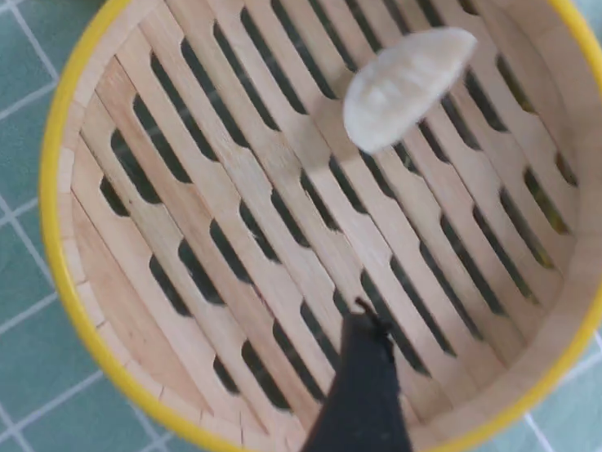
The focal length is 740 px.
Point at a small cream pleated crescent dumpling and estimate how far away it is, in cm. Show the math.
Location: (397, 87)
Endpoints: (349, 136), (456, 28)
Size in the image = √((456 − 349)² + (136 − 28)²) = 152 px
True size ≈ 6.5 cm
Distance = focal length × true size / size in the image = 740 × 6.5 / 152 = 31.6 cm
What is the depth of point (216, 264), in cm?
30.7
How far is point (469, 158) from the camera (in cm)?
31.8
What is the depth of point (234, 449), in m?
0.276
